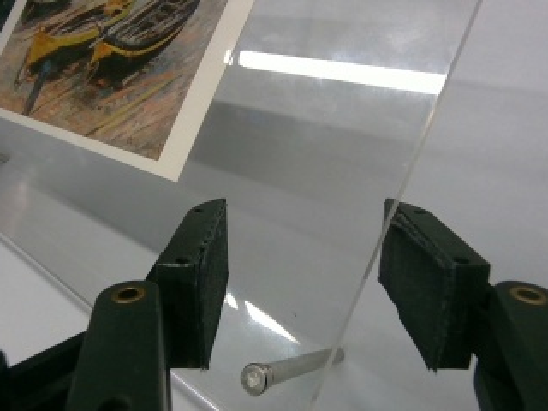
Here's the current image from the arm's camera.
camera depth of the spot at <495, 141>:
18.9 centimeters
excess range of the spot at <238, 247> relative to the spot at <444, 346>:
11.7 centimeters
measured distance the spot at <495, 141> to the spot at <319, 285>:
11.9 centimeters
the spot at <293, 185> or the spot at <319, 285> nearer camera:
The spot at <319, 285>
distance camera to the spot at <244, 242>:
18.7 centimeters
